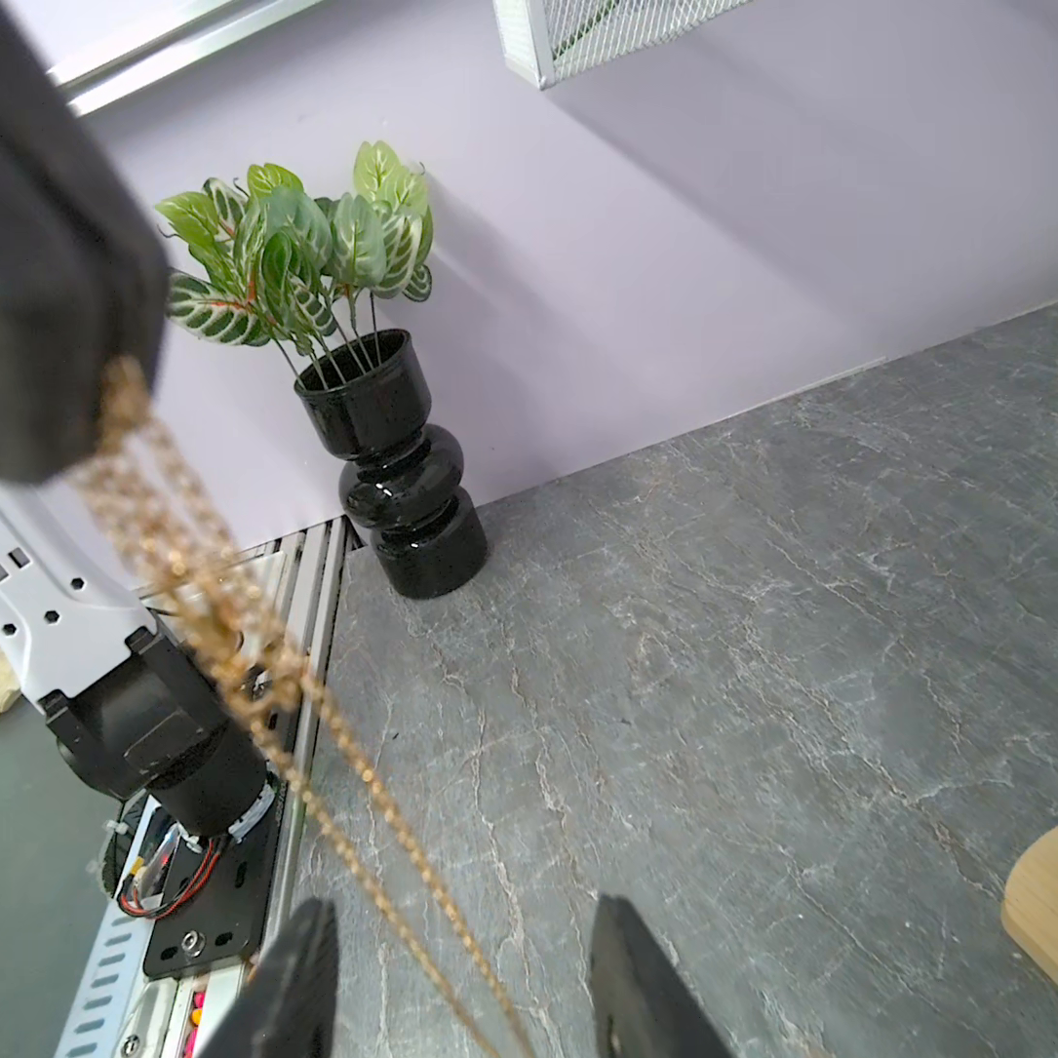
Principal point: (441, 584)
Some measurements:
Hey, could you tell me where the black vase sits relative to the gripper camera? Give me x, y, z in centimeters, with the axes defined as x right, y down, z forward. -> (-5.8, -10.6, 44.4)
